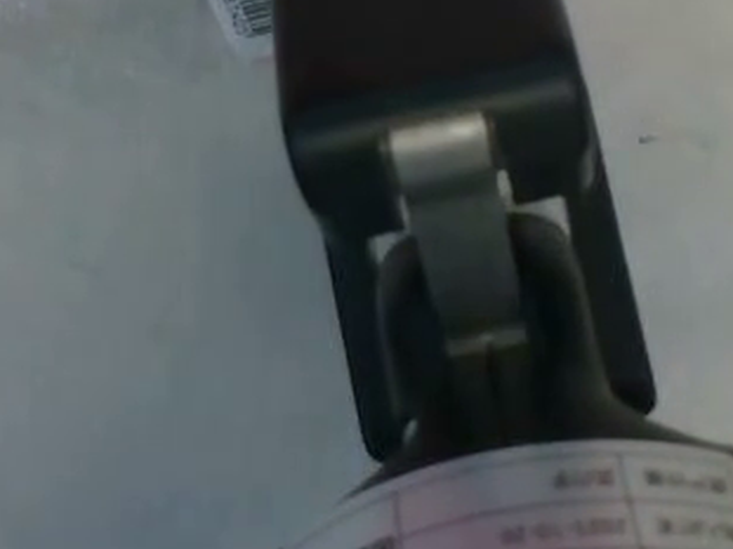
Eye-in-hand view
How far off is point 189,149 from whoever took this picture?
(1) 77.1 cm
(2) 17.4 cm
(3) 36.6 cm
(3)
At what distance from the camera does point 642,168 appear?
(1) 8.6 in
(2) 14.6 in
(2)
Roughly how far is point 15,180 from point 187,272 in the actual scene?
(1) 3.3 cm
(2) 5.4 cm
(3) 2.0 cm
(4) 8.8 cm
(2)
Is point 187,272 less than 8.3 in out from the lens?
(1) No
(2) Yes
(1)
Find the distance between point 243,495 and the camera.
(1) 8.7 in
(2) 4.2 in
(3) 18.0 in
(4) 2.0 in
(3)
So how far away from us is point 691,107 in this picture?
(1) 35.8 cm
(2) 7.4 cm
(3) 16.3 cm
(1)
